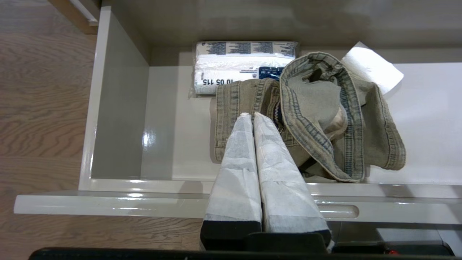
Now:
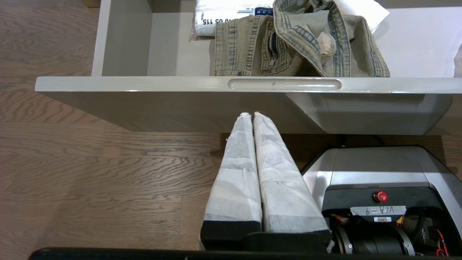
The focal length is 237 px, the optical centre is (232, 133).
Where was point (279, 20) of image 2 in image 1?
[287, 102]
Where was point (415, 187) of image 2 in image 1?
[428, 245]
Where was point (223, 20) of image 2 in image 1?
[224, 80]
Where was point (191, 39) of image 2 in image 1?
[190, 96]
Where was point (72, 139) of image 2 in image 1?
[68, 174]
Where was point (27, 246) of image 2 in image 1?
out of view
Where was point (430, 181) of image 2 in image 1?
[445, 239]
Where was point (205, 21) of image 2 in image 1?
[205, 81]
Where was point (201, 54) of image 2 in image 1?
[202, 113]
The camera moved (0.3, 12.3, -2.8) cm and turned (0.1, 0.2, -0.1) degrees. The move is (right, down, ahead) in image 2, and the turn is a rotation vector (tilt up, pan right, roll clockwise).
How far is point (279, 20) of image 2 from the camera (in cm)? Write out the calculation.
Same point in image 1: (287, 102)
Lens distortion: small
With the camera's turn undone = (287, 102) rotated by (-0.1, -0.2, 0.1) degrees = (286, 103)
Shift in y = 103 - 20 = 83 px
Pixels from centre = 103 - 133 = -30 px
Depth = (focal length · move down - pixels from centre · move ahead) / shift = (237 · 12.3 - (-30) · (-2.8)) / 83 = (2915.1 - 84) / 83 = 2831.1 / 83 = 34.1 cm
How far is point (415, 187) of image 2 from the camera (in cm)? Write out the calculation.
Same point in image 1: (428, 245)
Lens distortion: small
With the camera's turn undone = (428, 245) rotated by (-0.1, -0.2, 0.1) degrees = (427, 246)
Shift in y = 246 - 187 = 59 px
Pixels from centre = 246 - 133 = 113 px
Depth = (focal length · move down - pixels from centre · move ahead) / shift = (237 · 12.3 - 113 · (-2.8)) / 59 = (2915.1 - (-316.4)) / 59 = 3231.5 / 59 = 54.8 cm
